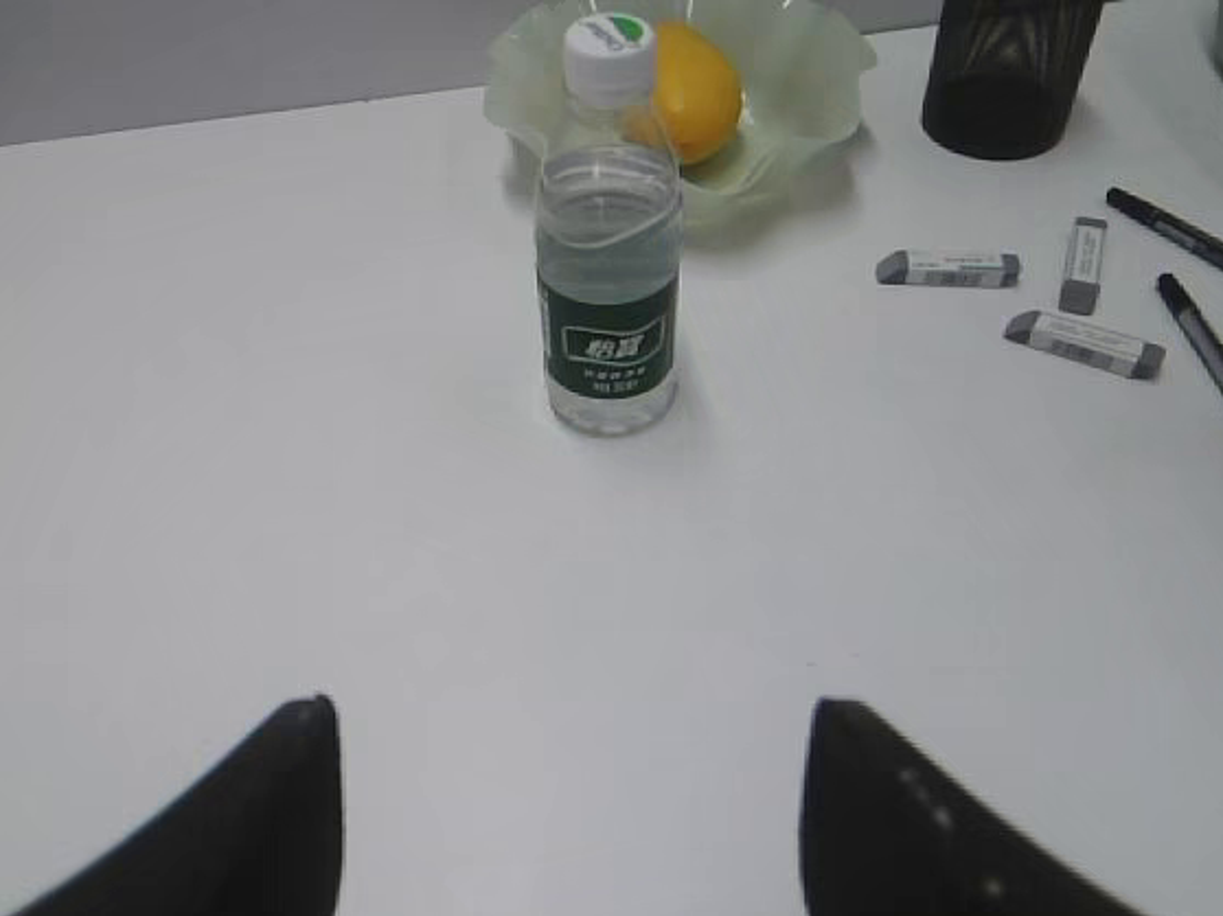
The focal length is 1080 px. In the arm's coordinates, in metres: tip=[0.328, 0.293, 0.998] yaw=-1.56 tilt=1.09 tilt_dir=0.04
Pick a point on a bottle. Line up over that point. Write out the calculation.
Bottle: at (610, 224)
Going straight down, the gripper lands: below the picture
Gap right in the picture: about 0.014 m
Gap up in the picture: about 0.289 m
Picture right, in the arm's axes = (cos(yaw), sin(yaw)) = (cos(-1.56), sin(-1.56)) = (0.011, -1.000)
Picture up, in the arm's axes = (-sin(yaw), cos(yaw)) = (1.000, 0.011)
Move = gap right * picture right + gap up * picture up = 0.014 * (0.011, -1.000) + 0.289 * (1.000, 0.011) = (0.289, -0.011) m
Target = tip + move = (0.328, 0.293) + (0.289, -0.011) = (0.617, 0.282) m
Distance to move = sqrt(0.289^2 + (-0.011)^2) = 0.289 m
Already lined up (within 0.02 m)? 0.289 >= 0.02, so no
